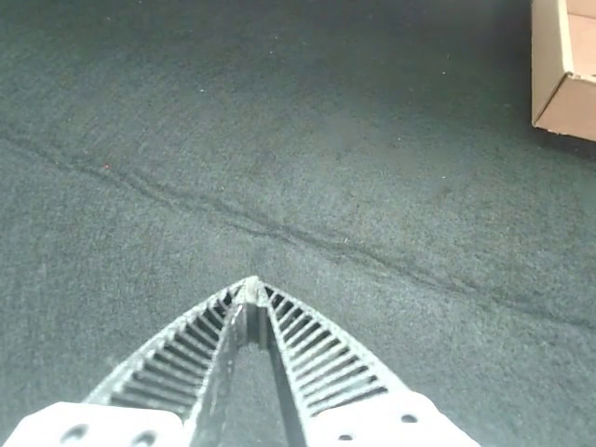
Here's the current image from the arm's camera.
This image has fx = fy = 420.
Input: Which is nearest the camera out of the surface at column 357, row 315 and the surface at column 369, row 191? Reply in plain English.
Output: That would be the surface at column 357, row 315.
Input: By how much does the camera's distance to the surface at column 235, row 128 exceed its distance to the surface at column 565, row 315? Reply in plain English.
Output: The surface at column 235, row 128 is farther by 0.051 m.
Input: Can you tell me which is farther away, the surface at column 529, row 154 or the surface at column 227, row 360? Reply in plain English.
Output: The surface at column 529, row 154, it's more distant.
